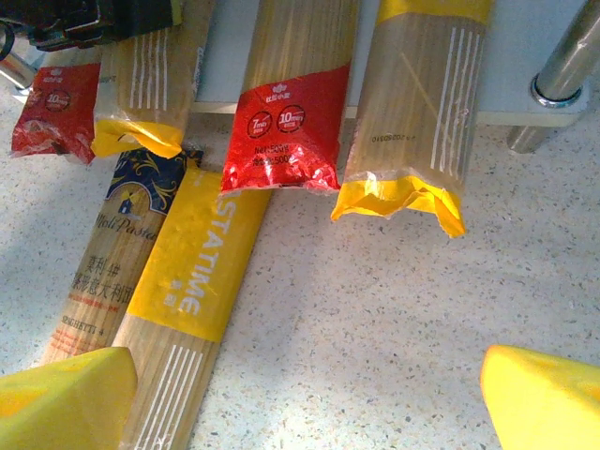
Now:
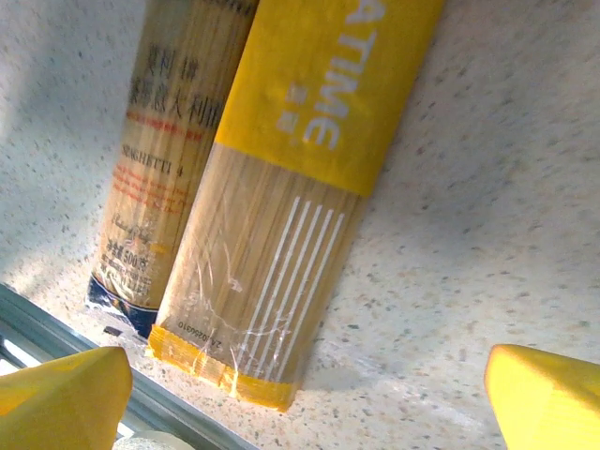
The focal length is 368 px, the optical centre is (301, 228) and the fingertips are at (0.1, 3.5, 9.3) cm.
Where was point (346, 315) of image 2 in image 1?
[210, 426]
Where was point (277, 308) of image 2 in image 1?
[159, 421]
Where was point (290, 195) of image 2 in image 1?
[170, 344]
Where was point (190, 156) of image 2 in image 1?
[109, 321]
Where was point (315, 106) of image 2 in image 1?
[186, 290]
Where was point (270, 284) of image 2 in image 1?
[155, 404]
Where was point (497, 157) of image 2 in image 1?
[289, 315]
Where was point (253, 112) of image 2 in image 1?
[150, 295]
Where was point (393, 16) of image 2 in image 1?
[227, 244]
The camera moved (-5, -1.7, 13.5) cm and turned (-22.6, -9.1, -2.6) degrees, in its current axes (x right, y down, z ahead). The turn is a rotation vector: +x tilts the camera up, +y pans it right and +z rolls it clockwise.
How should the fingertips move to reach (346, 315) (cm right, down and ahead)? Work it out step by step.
Same point in image 1: (210, 426)
Lens distortion: small
Without the rotation = (210, 426) rotated by (22.6, 9.1, 2.6) degrees = (273, 259)
Parallax in x = 273 - 346 = -73 px
Pixels from centre = 273 - 301 = -28 px
Depth = (focal length * move right - pixels from centre * move ahead) / parallax = (368 * (-5) - (-28) * 13.5) / (-73) = (-1840 - (-378)) / (-73) = -1462 / (-73) = 20.0 cm
Right of the camera = (x - centre x) * depth / focal length = (346 - 301) * 20.0 / 368 = 2.4 cm
Down from the camera = (y - centre y) * depth / focal length = (315 - 228) * 20.0 / 368 = 4.7 cm
From the fingertips = (right, down, depth) - fingertips = (2.4, 4.7, 20.0) - (0.1, 3.5, 9.3) = (2.3, 1.2, 10.7) cm
Between the fingers? no
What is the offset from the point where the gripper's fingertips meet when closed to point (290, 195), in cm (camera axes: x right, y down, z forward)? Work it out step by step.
Same point in image 1: (170, 344)
Lens distortion: small
Without the rotation = (170, 344) rotated by (22.6, 9.1, 2.6) degrees = (236, 189)
Parallax in x = 236 - 290 = -54 px
Pixels from centre = 236 - 301 = -65 px
Depth = (focal length * move right - pixels from centre * move ahead) / parallax = (368 * (-5) - (-65) * 13.5) / (-54) = (-1840 - (-877.5)) / (-54) = -962.5 / (-54) = 17.8 cm
Right of the camera = (x - centre x) * depth / focal length = (290 - 301) * 17.8 / 368 = -0.5 cm
Down from the camera = (y - centre y) * depth / focal length = (195 - 228) * 17.8 / 368 = -1.6 cm
From the fingertips = (right, down, depth) - fingertips = (-0.5, -1.6, 17.8) - (0.1, 3.5, 9.3) = (-0.6, -5.1, 8.5) cm
Between the fingers? no
